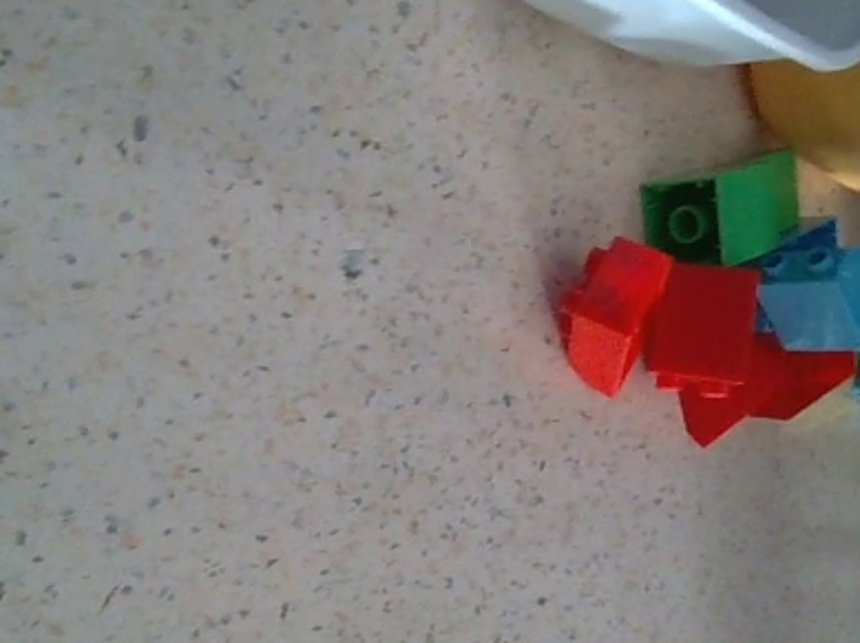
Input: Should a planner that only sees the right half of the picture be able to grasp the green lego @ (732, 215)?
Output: Yes.
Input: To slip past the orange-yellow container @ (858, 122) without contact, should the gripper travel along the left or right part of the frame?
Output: Left.
